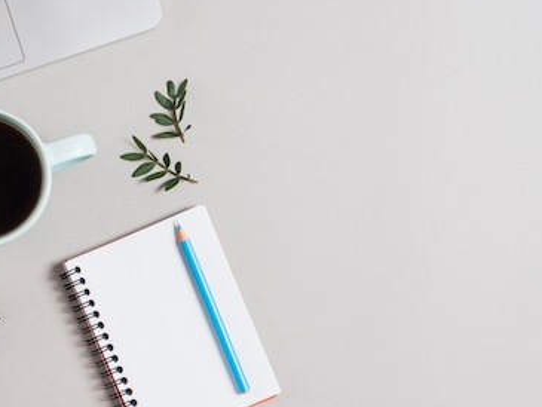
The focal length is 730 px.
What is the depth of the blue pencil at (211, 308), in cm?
78.0
